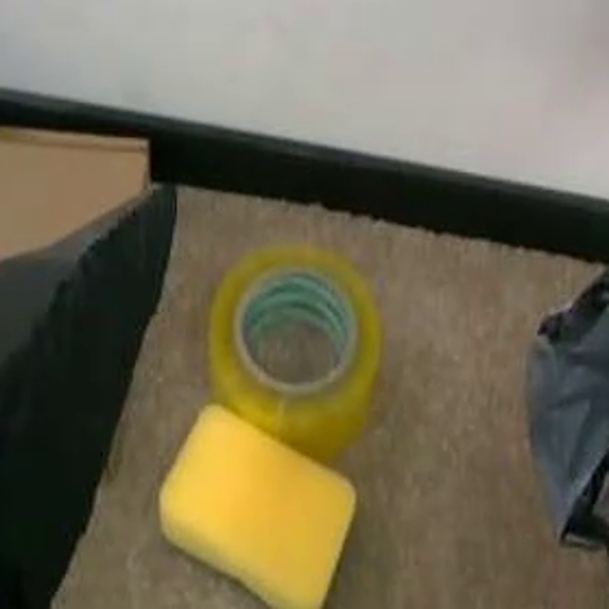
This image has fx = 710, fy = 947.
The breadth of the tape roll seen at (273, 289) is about 4.8 inches.
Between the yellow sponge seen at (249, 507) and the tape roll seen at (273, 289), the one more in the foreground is the yellow sponge.
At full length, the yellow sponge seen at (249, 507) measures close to 4.4 inches.
